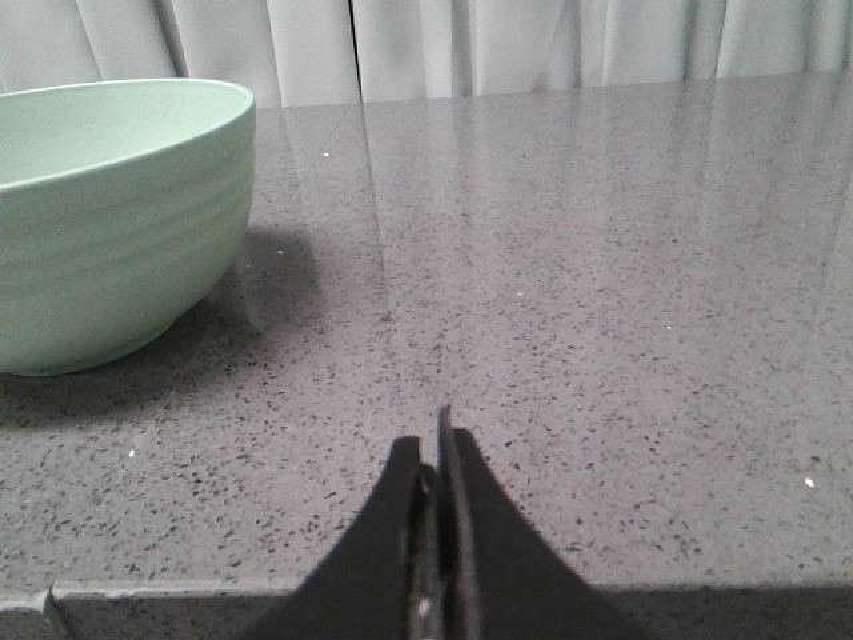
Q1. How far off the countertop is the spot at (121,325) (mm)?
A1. 32 mm

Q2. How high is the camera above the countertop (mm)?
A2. 155 mm

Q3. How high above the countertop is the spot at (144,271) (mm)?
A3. 55 mm

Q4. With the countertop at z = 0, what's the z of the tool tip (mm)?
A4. 70 mm

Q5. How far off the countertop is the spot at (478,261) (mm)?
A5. 0 mm

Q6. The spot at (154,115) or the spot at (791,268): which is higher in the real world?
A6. The spot at (154,115)

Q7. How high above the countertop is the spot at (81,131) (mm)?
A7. 74 mm

